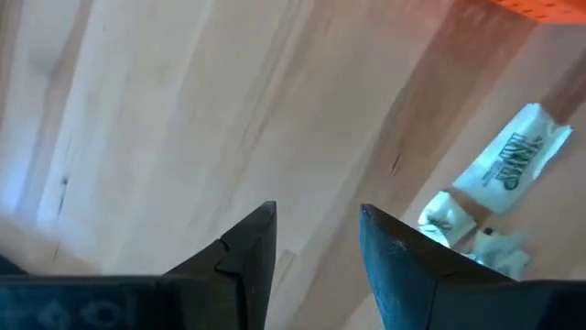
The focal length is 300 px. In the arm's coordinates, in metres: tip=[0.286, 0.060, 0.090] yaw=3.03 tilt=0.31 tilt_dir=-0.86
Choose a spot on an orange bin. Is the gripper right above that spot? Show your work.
Orange bin: at (569, 15)
Spot straight below the gripper: (342, 176)
Gap right in the image ≈ 0.112 m
Gap up in the image ≈ 0.088 m
Image right, in the arm's axes = (cos(yaw), sin(yaw)) = (cos(3.03), sin(3.03)) = (-0.994, 0.111)
Image up, in the arm's axes = (-sin(yaw), cos(yaw)) = (-0.111, -0.994)
Move = gap right * image right + gap up * image up = 0.112 * (-0.994, 0.111) + 0.088 * (-0.111, -0.994) = (-0.121, -0.075) m
Target = tip + move = (0.286, 0.060) + (-0.121, -0.075) = (0.165, -0.015) m
Length of the move = sqrt((-0.121)^2 + (-0.075)^2) = 0.142 m
Lined up (within 0.02 m)? 0.142 >= 0.02, so no
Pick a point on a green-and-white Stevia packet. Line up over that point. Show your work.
Green-and-white Stevia packet: at (495, 181)
Spot straight below the gripper: (342, 176)
Gap right in the image ≈ 0.093 m
Gap up in the image ≈ 0.000 m
Image right, in the arm's axes = (cos(yaw), sin(yaw)) = (cos(3.03), sin(3.03)) = (-0.994, 0.111)
Image up, in the arm's axes = (-sin(yaw), cos(yaw)) = (-0.111, -0.994)
Move = gap right * image right + gap up * image up = 0.093 * (-0.994, 0.111) + 0.000 * (-0.111, -0.994) = (-0.092, 0.010) m
Target = tip + move = (0.286, 0.060) + (-0.092, 0.010) = (0.194, 0.070) m
Length of the move = sqrt((-0.092)^2 + 0.010^2) = 0.093 m
Lined up before the move (within 0.02 m)? 0.093 >= 0.02, so no
